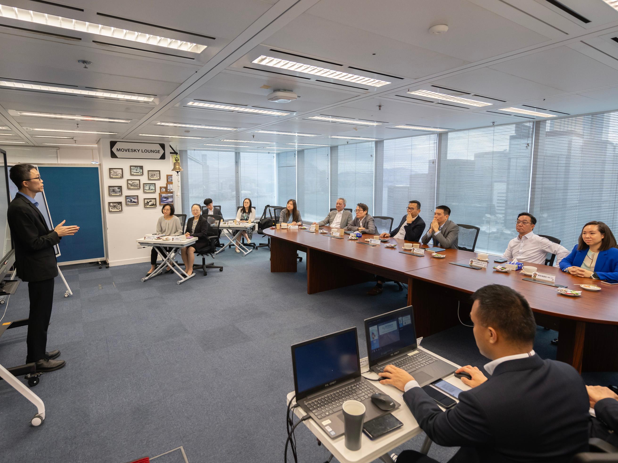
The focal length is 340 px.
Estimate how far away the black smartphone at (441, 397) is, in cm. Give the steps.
Opposite edges: (421, 387), (453, 406)
Real span across the line of sight ≈ 16.4 cm
Span in pixels = √((453 − 421)² + (406 − 387)²) = 37 px
Distance = focal length × real span ÷ span in pixels = 340 × 16.4 ÷ 37 = 150.7 cm
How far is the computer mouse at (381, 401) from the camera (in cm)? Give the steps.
Opposite edges: (373, 393), (393, 408)
Real span across the line of sight ≈ 10.7 cm
Span in pixels = √((393 − 373)² + (408 − 393)²) = 25 px
Distance = focal length × real span ÷ span in pixels = 340 × 10.7 ÷ 25 = 145.5 cm
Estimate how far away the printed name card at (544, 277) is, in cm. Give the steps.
Opposite edges: (532, 275), (554, 280)
Real span across the line of sight ≈ 21.6 cm
Span in pixels = √((554 − 532)² + (280 − 275)²) = 23 px
Distance = focal length × real span ÷ span in pixels = 340 × 21.6 ÷ 23 = 319.3 cm
